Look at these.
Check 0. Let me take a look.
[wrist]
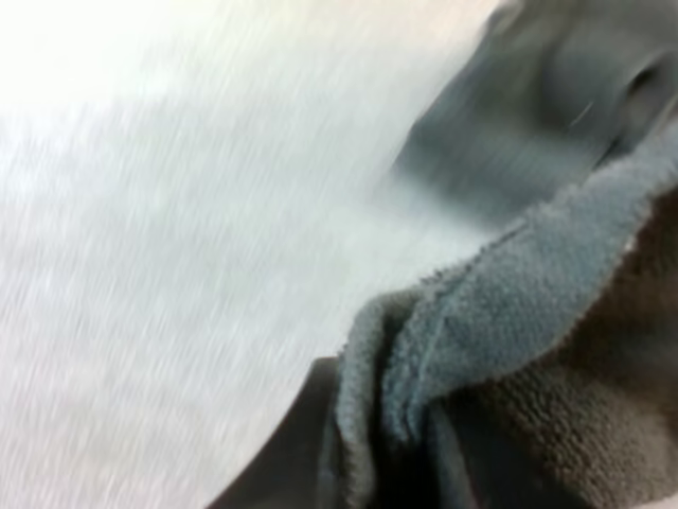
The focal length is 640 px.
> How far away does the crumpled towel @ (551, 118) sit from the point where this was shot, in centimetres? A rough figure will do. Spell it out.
Forty-one centimetres.
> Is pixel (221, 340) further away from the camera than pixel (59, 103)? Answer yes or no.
No.
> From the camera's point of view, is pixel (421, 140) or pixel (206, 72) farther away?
Pixel (206, 72).
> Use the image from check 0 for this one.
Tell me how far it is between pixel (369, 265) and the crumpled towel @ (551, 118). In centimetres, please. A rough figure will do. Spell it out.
Fifteen centimetres.
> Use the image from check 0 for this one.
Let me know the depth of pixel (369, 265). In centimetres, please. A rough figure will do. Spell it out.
Forty-two centimetres.
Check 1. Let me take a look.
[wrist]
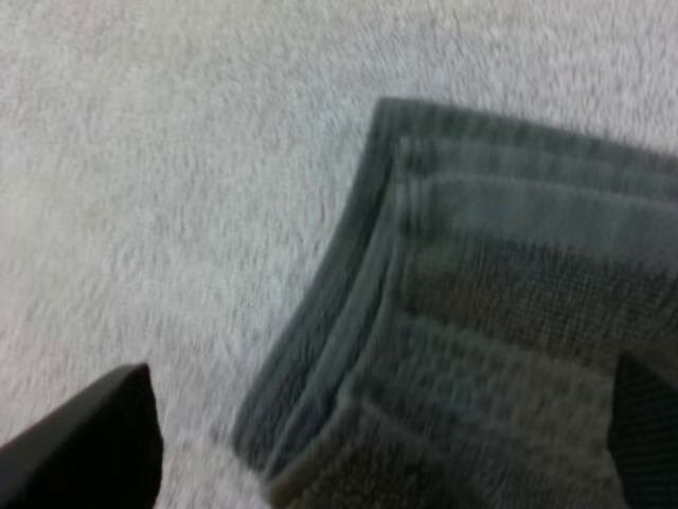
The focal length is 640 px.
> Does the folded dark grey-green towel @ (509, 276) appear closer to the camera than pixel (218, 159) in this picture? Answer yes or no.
Yes.
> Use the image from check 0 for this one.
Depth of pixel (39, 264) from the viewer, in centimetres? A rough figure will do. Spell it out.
Fifty-one centimetres.
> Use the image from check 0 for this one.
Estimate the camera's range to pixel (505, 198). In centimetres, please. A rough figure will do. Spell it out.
Forty centimetres.
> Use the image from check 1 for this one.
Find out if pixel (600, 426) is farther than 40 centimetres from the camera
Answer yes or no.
No.
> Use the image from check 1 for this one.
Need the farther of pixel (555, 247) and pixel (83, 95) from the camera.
Pixel (83, 95).
